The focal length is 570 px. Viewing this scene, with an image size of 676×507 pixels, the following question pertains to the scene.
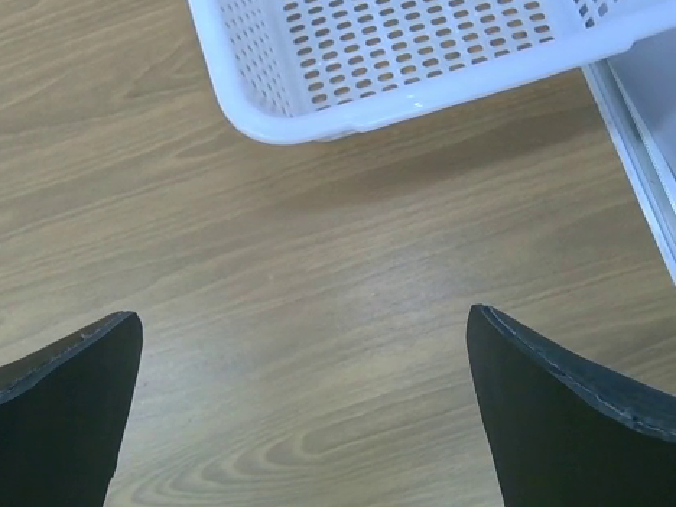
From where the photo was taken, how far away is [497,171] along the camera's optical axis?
379 mm

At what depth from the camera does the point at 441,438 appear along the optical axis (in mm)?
347

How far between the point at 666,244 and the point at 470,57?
0.577ft

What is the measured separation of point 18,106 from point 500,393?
42.1cm

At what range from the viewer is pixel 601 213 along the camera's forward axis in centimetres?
36.9

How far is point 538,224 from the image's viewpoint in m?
0.370

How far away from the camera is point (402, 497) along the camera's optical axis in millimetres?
341

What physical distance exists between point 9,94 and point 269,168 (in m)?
0.210

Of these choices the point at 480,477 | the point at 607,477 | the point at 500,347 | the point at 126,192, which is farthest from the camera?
the point at 126,192

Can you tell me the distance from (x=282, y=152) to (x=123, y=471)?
23.1cm

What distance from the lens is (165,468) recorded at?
353 millimetres

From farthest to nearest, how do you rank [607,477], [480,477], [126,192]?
[126,192] → [480,477] → [607,477]

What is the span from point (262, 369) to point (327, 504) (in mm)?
90

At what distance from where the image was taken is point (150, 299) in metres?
0.376

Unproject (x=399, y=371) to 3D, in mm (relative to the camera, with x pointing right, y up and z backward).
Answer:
(38, -73, -357)

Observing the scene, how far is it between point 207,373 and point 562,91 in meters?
0.301

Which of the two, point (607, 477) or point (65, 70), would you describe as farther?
point (65, 70)

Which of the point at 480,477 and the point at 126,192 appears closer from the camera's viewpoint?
the point at 480,477

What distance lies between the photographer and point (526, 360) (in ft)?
0.357

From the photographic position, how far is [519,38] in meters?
0.394

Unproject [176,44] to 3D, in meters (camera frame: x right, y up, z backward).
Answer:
(-0.119, 0.155, -0.415)

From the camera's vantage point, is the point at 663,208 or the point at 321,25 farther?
the point at 321,25

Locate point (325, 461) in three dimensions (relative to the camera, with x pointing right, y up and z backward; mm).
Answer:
(-8, -127, -348)
